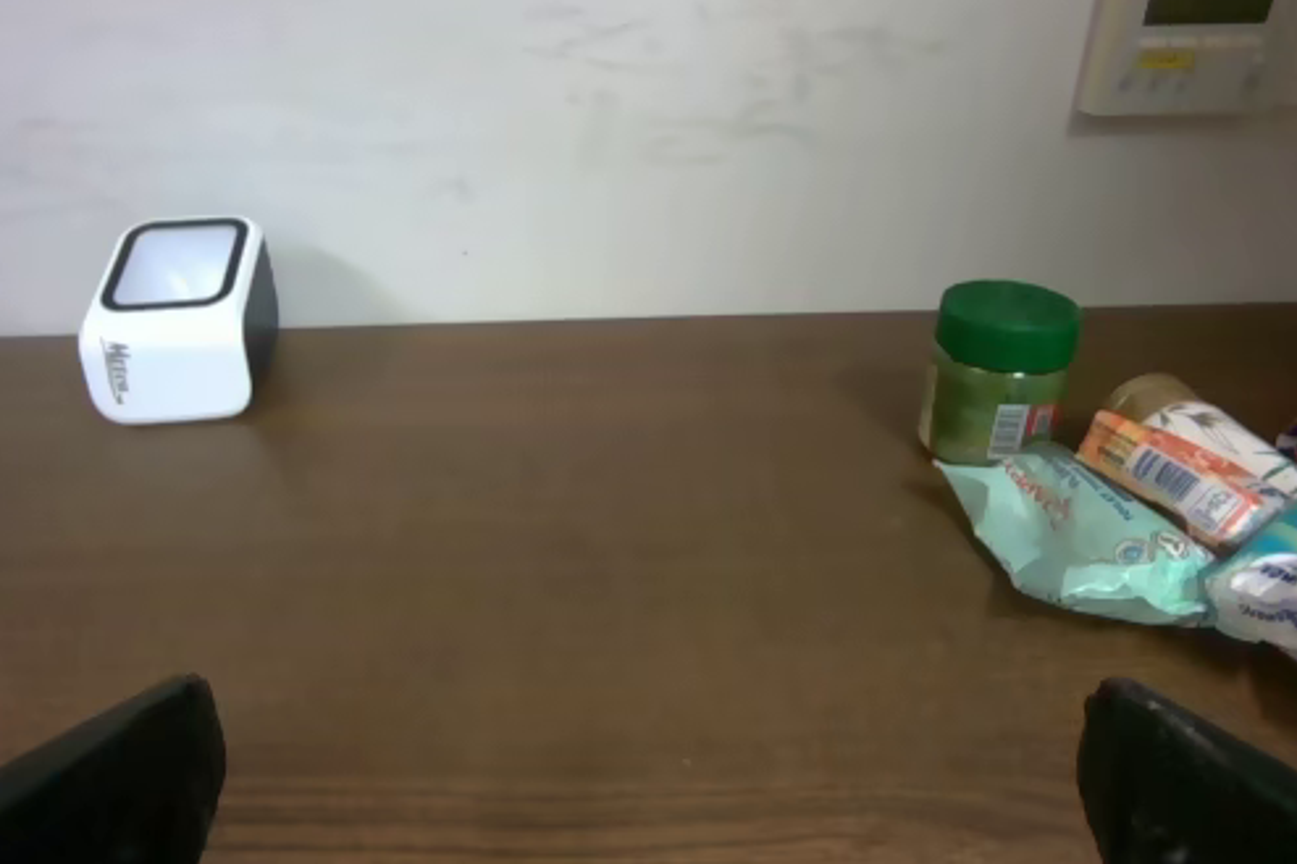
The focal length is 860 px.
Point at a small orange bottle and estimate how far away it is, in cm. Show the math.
Location: (1188, 458)
Endpoints: (1096, 418), (1257, 526)
Apparent size = sqrt((1257 - 1096)**2 + (526 - 418)**2) = 194 px
Real size ~ 7.4 cm
Distance = focal length * real size / apparent size = 860 * 7.4 / 194 = 32.8 cm
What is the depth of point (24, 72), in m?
0.538
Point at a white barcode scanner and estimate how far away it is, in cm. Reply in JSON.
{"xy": [174, 319], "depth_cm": 48.2}
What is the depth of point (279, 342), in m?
0.596
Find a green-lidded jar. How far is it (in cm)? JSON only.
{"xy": [1001, 371], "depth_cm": 40.7}
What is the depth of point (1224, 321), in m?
0.619
